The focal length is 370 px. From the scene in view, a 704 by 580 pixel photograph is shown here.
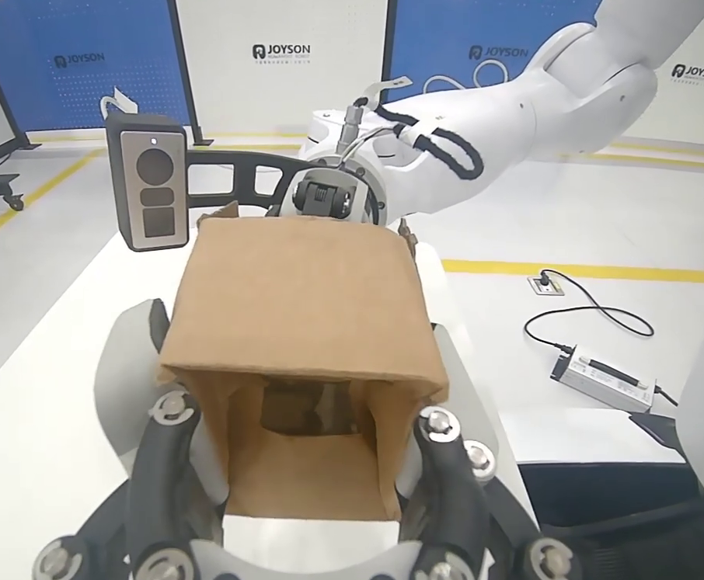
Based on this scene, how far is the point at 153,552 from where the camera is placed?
0.184 ft

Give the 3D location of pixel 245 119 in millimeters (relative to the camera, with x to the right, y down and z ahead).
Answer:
(-834, -1336, 2949)

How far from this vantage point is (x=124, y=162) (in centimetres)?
17.2

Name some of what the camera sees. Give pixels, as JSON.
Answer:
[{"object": "black ribbed cable", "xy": [478, 161]}]

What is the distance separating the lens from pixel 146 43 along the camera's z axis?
256.6 centimetres

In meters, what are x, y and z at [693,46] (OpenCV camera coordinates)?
(2.353, -1.683, 2.714)

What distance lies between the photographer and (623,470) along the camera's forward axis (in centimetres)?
63.1

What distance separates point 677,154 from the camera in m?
3.09

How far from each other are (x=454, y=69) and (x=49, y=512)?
3196 millimetres

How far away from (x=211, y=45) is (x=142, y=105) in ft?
2.40

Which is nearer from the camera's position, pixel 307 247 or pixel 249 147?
pixel 307 247

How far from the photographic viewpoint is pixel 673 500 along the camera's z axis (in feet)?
2.00

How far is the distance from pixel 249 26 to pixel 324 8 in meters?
0.51

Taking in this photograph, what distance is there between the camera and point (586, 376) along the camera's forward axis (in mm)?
1193

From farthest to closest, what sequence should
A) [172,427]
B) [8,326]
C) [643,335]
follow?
1. [643,335]
2. [8,326]
3. [172,427]

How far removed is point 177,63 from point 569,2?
104.56 inches

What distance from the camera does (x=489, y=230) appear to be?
2.07 metres

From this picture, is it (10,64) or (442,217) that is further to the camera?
(10,64)
